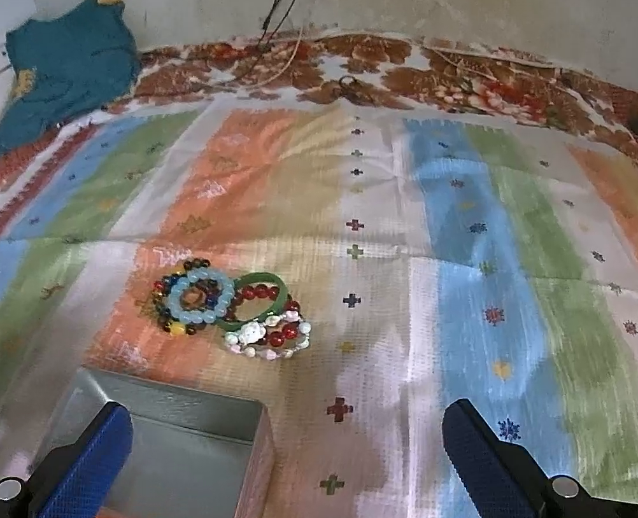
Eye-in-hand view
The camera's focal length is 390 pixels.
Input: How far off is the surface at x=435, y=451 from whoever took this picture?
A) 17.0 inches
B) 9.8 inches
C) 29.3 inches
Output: B) 9.8 inches
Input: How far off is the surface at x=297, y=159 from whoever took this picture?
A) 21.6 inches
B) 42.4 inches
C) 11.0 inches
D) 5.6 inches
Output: A) 21.6 inches
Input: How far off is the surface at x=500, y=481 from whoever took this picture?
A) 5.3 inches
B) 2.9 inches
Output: B) 2.9 inches
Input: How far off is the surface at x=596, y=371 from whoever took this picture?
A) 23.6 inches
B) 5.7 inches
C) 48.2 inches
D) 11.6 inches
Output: D) 11.6 inches
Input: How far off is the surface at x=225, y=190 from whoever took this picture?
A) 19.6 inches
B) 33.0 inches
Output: A) 19.6 inches
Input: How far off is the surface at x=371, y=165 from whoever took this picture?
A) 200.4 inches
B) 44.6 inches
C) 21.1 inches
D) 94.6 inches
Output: C) 21.1 inches
